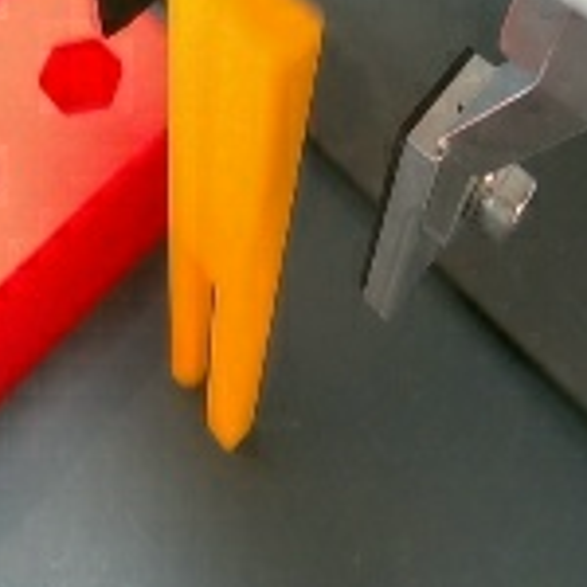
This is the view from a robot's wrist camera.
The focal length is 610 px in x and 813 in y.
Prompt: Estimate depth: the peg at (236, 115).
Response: About 13 cm from the camera.

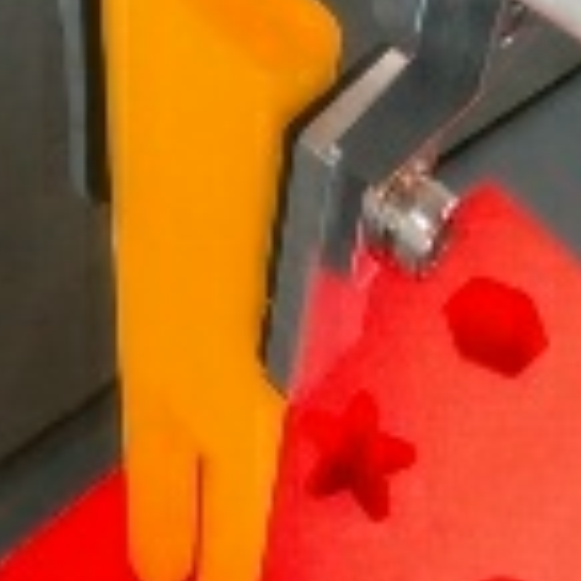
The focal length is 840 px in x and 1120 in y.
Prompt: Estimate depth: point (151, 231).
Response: About 14 cm from the camera.

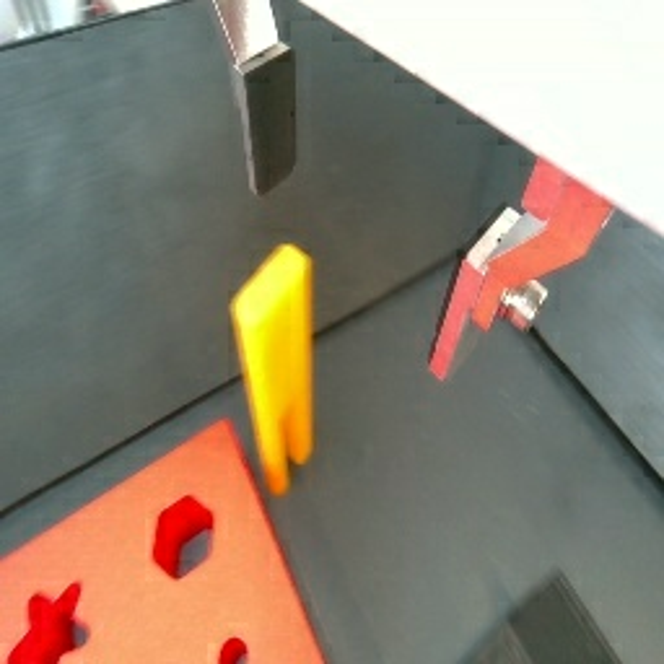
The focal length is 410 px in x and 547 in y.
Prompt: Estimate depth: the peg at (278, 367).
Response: About 21 cm from the camera.

